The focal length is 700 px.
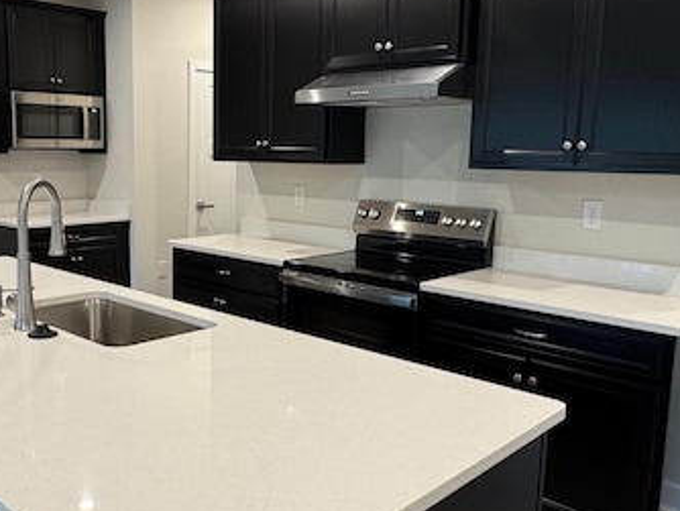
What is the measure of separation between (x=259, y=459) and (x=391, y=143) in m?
2.74

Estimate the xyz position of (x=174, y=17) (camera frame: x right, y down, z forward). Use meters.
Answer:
(-1.32, -1.88, 5.35)

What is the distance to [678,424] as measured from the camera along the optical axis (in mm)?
2565

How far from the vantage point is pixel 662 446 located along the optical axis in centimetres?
245

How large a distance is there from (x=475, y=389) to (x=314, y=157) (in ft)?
7.53

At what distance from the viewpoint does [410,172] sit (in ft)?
12.0

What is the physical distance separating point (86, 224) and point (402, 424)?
4083 millimetres

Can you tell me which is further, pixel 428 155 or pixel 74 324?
pixel 428 155

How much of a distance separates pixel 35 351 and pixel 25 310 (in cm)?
22

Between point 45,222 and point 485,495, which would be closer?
point 485,495

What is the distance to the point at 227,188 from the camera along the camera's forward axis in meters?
5.95

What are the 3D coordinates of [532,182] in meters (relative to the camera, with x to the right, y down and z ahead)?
(0.83, -0.33, 3.22)

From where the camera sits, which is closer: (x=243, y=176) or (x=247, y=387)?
(x=247, y=387)

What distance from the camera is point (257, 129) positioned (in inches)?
154

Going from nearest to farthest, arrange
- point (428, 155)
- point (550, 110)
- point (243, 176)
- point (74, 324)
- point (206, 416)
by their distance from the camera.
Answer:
point (206, 416) < point (74, 324) < point (550, 110) < point (428, 155) < point (243, 176)

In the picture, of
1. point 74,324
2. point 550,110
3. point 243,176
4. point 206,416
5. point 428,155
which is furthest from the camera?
point 243,176

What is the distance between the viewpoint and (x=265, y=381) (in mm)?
1549

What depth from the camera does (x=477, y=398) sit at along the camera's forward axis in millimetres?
1530

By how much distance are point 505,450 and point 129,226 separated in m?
4.41

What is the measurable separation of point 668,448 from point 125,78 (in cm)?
425

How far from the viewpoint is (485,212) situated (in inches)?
132

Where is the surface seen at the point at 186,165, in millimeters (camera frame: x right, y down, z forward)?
(-1268, -735, 5576)

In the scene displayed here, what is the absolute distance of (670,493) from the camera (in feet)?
8.47
